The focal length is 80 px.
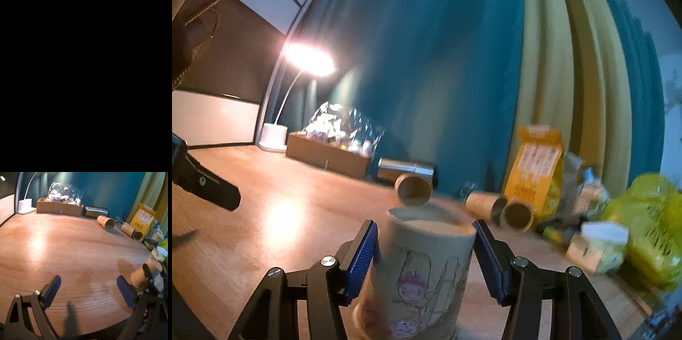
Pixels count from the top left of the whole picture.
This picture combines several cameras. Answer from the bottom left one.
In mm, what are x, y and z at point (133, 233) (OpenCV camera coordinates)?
(304, -137, 409)

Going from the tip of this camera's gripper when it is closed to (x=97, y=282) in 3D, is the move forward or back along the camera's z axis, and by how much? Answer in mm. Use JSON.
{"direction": "forward", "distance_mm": 26}

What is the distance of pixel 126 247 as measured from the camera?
300 mm

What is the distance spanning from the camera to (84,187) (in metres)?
0.324

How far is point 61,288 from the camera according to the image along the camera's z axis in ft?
0.421

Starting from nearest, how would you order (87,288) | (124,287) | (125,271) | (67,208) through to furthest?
(124,287), (87,288), (125,271), (67,208)

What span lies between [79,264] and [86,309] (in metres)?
0.096

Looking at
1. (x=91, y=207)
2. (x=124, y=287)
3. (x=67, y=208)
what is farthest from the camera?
(x=91, y=207)

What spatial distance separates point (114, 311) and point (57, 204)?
44.8 centimetres

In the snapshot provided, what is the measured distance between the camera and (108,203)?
0.415m

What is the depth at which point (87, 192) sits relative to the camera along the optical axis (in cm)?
35.2

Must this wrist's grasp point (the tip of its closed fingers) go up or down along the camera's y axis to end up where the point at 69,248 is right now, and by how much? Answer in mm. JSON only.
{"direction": "up", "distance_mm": 54}

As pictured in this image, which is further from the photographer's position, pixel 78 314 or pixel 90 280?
pixel 90 280

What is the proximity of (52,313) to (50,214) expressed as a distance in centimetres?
38.7

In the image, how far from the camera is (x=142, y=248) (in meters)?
0.367

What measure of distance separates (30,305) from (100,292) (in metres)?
0.125

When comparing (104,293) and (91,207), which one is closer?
(104,293)

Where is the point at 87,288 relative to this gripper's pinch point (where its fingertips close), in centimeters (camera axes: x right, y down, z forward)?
(0.0, 2.7, 1.1)

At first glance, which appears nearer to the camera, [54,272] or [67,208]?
[54,272]

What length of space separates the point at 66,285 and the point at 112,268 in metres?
0.121

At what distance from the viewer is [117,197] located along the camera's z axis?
379 mm

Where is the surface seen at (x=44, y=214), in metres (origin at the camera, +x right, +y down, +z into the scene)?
(-0.195, -0.199, 0.309)

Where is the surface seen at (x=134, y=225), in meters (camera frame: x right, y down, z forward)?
(0.385, -0.236, 0.484)

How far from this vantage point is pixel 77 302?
119 millimetres

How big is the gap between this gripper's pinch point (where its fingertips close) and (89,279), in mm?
30

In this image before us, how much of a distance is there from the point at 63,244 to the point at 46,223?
133mm

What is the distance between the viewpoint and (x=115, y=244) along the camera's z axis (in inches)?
11.14
